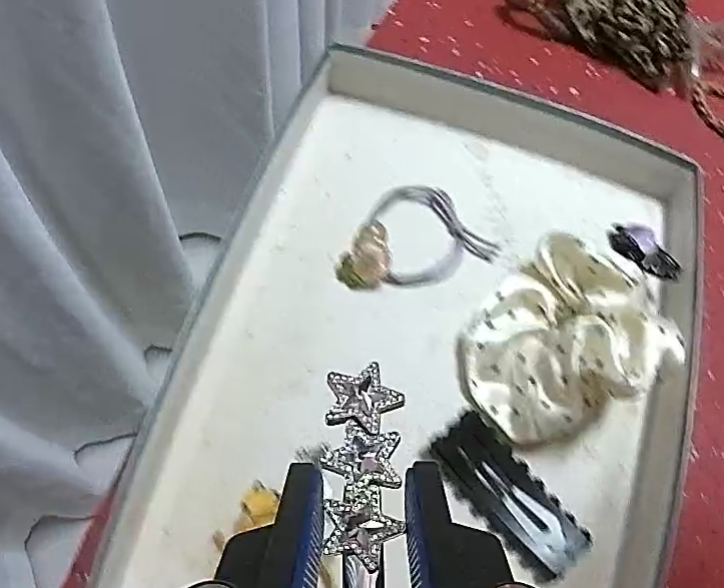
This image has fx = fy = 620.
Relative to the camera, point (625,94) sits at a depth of 35.1 cm.
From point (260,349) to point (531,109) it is 17.9 cm.
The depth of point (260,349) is 26.1 cm.
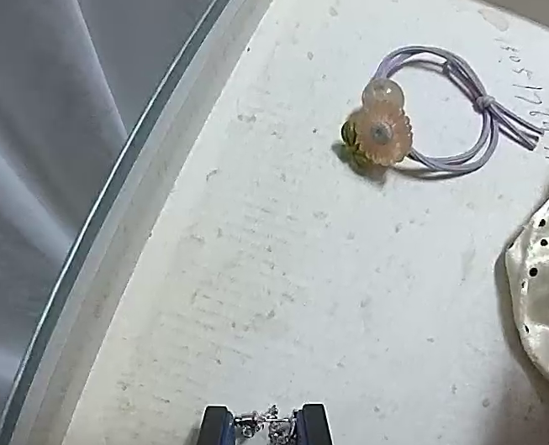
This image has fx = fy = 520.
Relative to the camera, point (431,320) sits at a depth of 13.8 cm.
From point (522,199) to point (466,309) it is 4.4 cm.
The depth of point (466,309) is 13.9 cm.
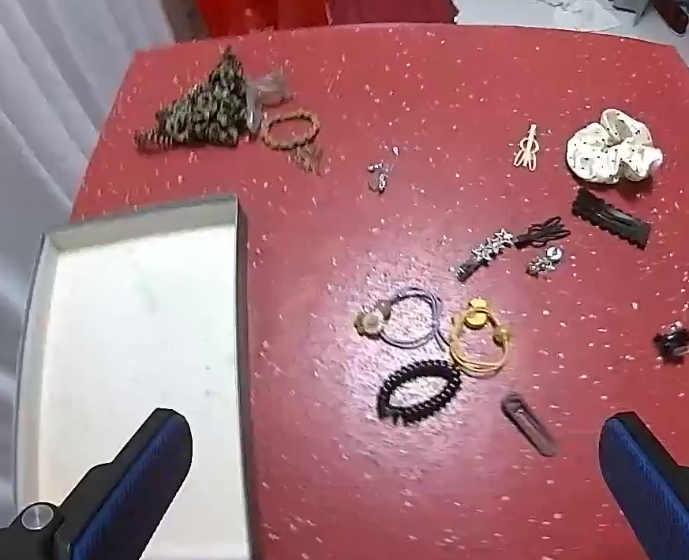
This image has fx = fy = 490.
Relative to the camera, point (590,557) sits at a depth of 27.7 cm.
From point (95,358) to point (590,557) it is 42.0 cm.
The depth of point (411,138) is 45.4 cm.
